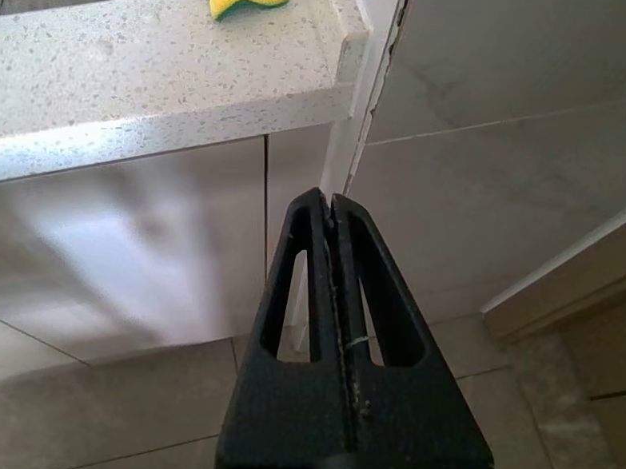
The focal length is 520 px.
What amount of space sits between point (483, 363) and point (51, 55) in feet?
3.67

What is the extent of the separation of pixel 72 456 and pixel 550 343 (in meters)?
1.10

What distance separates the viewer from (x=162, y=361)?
1.18 metres

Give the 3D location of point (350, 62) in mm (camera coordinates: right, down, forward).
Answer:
(22, -105, 314)

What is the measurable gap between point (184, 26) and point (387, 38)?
0.14 metres

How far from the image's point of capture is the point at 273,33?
0.34m

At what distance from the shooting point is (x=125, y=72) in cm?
31.3

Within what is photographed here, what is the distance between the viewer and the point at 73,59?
312mm

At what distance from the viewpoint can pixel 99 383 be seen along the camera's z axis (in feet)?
3.76

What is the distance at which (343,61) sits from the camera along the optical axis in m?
0.31

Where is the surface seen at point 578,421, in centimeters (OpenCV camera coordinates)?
(57.2, 40.5, 115.1)

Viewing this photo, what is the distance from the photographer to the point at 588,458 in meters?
1.12

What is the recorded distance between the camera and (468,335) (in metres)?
1.22

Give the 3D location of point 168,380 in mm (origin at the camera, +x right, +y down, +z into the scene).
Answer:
(-335, 336, 1164)

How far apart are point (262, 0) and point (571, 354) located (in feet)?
3.56

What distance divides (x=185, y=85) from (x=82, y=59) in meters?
0.07

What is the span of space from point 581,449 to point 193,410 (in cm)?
83.9

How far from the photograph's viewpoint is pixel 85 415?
111.3 cm
